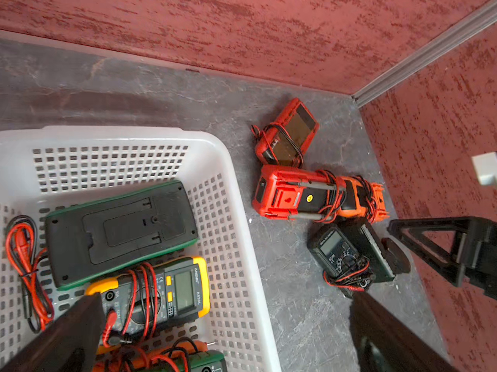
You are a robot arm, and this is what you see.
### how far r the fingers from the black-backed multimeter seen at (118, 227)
24.2 centimeters

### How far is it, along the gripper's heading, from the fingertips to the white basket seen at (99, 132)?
18.8 centimeters

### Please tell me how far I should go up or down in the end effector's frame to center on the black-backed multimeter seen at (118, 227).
11.4 centimeters down

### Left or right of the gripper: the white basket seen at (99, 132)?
Left

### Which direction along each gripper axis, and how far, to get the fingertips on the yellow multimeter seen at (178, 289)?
5.5 centimeters to the left, then 18.0 centimeters down, then 14.8 centimeters forward

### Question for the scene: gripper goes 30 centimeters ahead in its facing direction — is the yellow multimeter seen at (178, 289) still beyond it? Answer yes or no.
No

